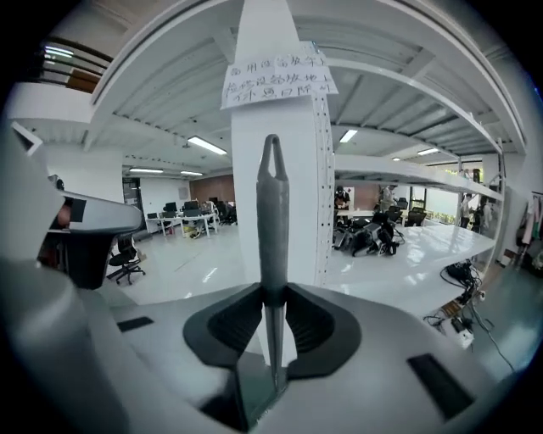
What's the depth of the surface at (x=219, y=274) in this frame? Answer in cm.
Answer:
212.1 cm, roughly.
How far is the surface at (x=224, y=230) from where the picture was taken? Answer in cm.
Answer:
Roughly 483.1 cm from the viewpoint.
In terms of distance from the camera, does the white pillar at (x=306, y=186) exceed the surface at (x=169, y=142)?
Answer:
nope
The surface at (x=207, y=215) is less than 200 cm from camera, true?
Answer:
nope
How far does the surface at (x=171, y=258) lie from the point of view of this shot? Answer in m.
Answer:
About 2.555 m.
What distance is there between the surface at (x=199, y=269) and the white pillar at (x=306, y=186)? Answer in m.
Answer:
Straight line: 2.670 m.
